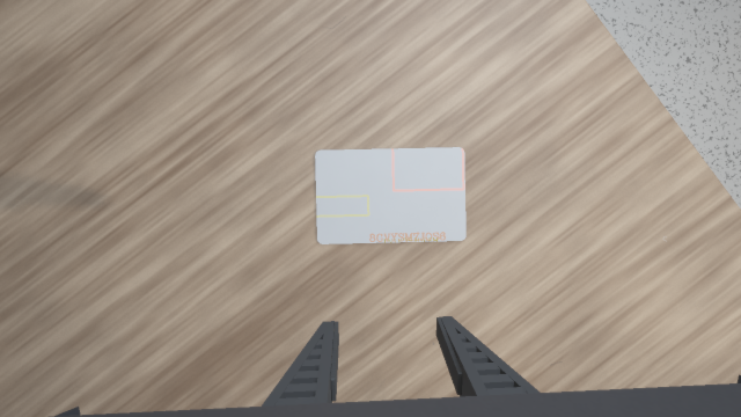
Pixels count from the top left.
Input: Robot: what's my move to the card in my own frame, on all axes? Use a full sentence.
Output: Relative to the jaws and in their own frame, the card is 0.011 metres to the right, 0.021 metres up and 0.111 metres forward.
Input: does the gripper's pointing line pass within 0.051 metres of the point at column 236, row 371
Output: No.
Input: What is the current distance between the fingertips and the point at column 145, row 227? Use a full sentence.
Output: The Euclidean distance from the gripper fingertips to the point at column 145, row 227 is 0.172 metres.
